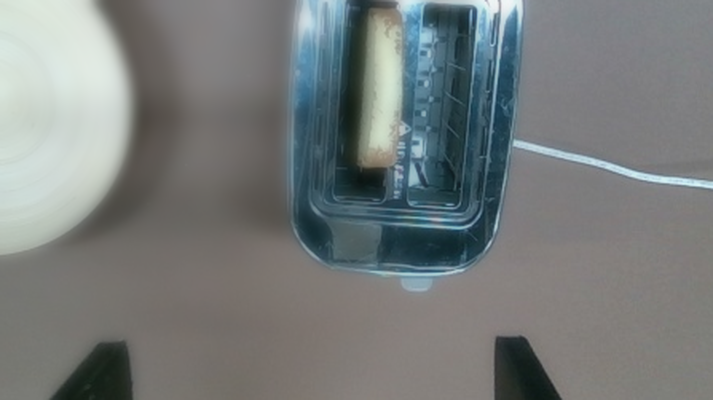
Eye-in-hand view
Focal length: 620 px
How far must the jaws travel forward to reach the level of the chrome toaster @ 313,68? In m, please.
0.261 m
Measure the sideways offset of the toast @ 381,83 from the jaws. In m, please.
right 0.030 m
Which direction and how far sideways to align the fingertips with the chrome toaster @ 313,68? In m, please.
left 0.014 m
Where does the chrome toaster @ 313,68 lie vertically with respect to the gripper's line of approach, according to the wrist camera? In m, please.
up 0.069 m
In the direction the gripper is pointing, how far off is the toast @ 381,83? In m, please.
0.224 m
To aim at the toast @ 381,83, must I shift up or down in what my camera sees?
up
